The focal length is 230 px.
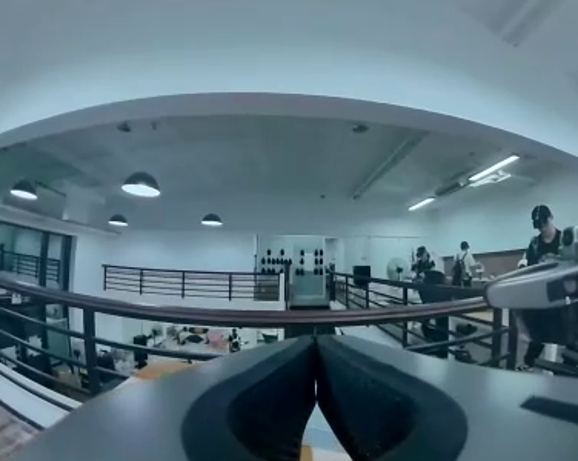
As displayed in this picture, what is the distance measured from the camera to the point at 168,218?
20.883 feet

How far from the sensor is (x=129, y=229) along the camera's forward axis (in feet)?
20.73

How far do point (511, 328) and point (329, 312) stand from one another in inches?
47.93

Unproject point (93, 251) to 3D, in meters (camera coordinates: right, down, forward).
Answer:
(-5.614, 0.617, 5.664)

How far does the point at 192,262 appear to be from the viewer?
21.204 ft

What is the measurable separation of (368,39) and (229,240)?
6.03 metres

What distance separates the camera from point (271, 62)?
118.6 centimetres

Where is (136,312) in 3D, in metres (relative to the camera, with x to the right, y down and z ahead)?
(-0.766, 0.410, 1.033)

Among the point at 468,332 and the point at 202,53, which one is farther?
the point at 468,332

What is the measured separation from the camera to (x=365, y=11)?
127.3cm

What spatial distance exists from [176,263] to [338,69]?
659.5 centimetres

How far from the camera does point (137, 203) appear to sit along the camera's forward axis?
20.541ft

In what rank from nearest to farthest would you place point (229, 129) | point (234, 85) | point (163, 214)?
point (234, 85), point (229, 129), point (163, 214)

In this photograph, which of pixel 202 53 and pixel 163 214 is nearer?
pixel 202 53

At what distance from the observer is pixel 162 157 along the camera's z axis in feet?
14.64

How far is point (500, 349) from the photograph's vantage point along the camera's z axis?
44.24 inches

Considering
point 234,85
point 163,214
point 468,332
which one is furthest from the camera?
point 163,214

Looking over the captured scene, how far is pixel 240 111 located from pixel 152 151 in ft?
12.64

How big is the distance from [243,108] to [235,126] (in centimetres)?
259.8

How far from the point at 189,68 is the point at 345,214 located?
19.611 feet

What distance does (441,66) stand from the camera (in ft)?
4.05

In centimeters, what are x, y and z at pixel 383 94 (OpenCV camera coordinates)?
(54.4, -80.1, 117.4)
